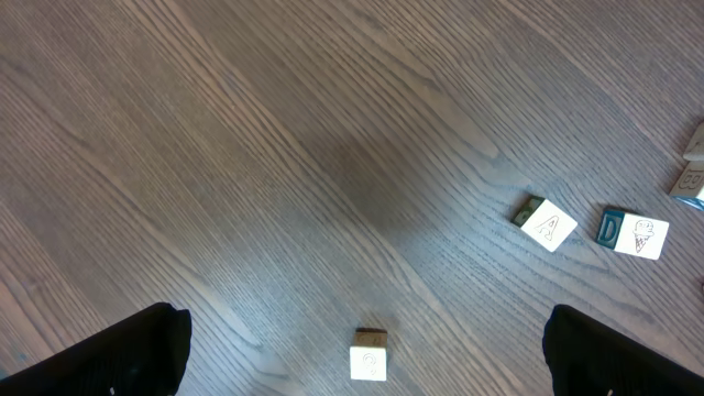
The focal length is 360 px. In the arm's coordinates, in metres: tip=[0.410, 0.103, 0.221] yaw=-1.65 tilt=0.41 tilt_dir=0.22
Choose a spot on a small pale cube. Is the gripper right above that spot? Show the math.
Small pale cube: pixel (688, 190)
Where the gripper would land: (384, 220)
Offset right in the image ≈ 0.227 m
Offset up in the image ≈ 0.032 m
Image right, in the arm's axes = (cos(yaw), sin(yaw)) = (cos(-1.65), sin(-1.65)) = (-0.079, -0.997)
Image up, in the arm's axes = (-sin(yaw), cos(yaw)) = (0.997, -0.079)
Move = offset right · image right + offset up · image up = 0.227 · (-0.079, -0.997) + 0.032 · (0.997, -0.079) = (0.014, -0.229) m
Goal = tip + move = (0.410, 0.103) + (0.014, -0.229) = (0.424, -0.126) m
Length of the move = √(0.014² + (-0.229)²) = 0.229 m
Lined up (within 0.02 m)? 0.229 ≥ 0.02, so no
